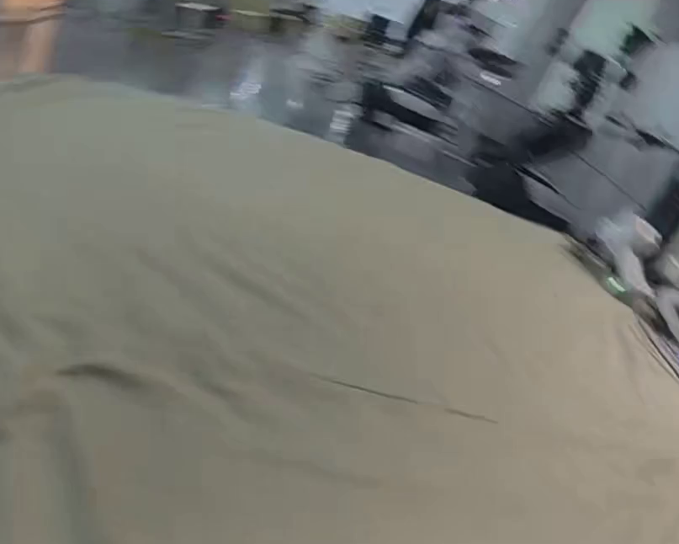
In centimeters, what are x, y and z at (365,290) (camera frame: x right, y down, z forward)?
(2.9, 2.0, 54.5)

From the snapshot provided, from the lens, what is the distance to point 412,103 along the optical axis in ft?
12.810

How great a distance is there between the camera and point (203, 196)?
62.0 centimetres

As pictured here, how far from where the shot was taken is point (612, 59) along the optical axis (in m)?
2.391

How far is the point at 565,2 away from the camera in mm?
4916

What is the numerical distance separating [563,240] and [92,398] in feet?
3.773

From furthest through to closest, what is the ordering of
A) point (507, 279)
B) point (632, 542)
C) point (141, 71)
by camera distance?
1. point (141, 71)
2. point (507, 279)
3. point (632, 542)

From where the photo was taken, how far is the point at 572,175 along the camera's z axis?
375.6cm

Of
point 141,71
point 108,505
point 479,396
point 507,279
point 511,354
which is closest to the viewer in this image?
point 108,505

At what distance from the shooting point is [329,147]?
1.047m

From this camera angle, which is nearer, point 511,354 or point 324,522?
point 324,522

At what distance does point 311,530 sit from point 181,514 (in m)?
0.080

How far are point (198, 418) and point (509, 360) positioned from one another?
36.1 centimetres

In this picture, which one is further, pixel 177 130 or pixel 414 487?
pixel 177 130

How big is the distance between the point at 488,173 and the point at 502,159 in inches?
6.42

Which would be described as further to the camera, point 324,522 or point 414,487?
point 414,487

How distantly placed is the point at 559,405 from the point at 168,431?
0.400 metres

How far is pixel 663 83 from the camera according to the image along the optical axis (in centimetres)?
284.7

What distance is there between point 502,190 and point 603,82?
2.912 feet

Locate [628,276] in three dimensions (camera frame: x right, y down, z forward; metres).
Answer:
(0.637, -0.017, 0.942)

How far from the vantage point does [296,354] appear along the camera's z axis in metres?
0.405

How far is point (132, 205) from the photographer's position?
543 millimetres

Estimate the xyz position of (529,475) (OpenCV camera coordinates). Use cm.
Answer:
(15.9, 17.2, 35.7)
